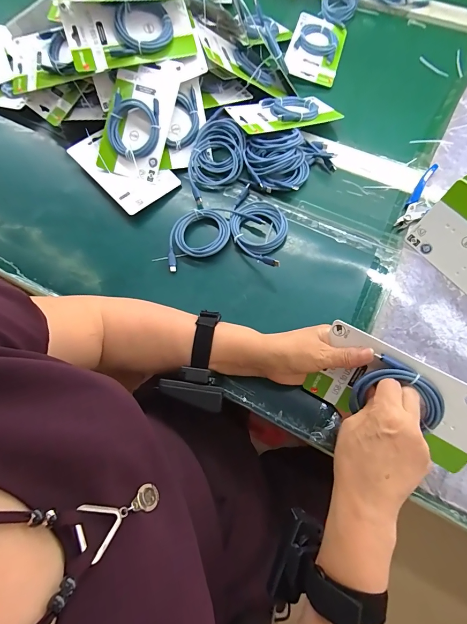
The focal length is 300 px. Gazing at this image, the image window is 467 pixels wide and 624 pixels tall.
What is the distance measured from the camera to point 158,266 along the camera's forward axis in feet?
1.495

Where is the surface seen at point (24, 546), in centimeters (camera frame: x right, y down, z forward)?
(-10.7, 12.1, 15.9)

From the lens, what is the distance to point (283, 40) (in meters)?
0.617

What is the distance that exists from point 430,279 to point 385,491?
0.296 metres

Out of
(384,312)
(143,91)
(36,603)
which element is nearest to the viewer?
(36,603)

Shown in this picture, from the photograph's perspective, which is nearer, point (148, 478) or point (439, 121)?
point (148, 478)

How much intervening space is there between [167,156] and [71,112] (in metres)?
0.182

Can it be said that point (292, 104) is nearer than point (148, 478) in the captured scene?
No

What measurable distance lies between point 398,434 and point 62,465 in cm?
24.9

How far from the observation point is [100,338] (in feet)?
1.112

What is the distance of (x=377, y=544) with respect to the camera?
22.7 centimetres

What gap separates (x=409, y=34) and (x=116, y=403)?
2.864 feet

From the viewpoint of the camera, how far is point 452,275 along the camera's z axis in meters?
0.397

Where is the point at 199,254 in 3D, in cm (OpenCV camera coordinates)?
(-4.9, -8.5, 45.5)

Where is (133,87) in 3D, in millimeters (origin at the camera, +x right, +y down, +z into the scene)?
(-152, -346, 481)

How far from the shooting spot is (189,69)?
477 millimetres

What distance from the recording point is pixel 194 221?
0.476 metres

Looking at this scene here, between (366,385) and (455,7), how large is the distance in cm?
83.2

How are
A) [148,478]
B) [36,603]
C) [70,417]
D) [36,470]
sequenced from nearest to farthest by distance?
[36,603] < [36,470] < [70,417] < [148,478]

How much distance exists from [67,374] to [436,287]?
44.3 centimetres

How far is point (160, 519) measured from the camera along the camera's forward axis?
0.732ft

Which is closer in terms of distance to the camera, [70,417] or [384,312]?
[70,417]

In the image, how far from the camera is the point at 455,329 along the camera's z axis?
1.233 ft
